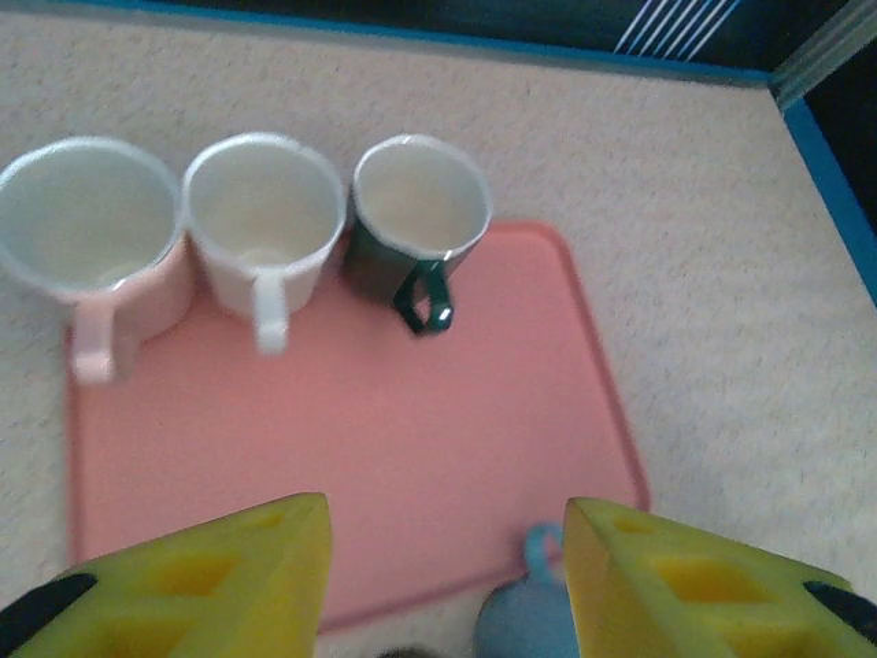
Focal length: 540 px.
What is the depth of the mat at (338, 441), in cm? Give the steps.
Actual span ~ 38.0 cm
Endpoints: (67, 487), (617, 394)
Span in the image = sqrt((617 - 67)**2 + (487 - 394)**2) = 558 px
Distance from the camera = focal length * actual span / span in the image = 540 * 38.0 / 558 = 36.8 cm
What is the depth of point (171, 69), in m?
0.427
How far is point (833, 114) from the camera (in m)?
0.680
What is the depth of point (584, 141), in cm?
54.0
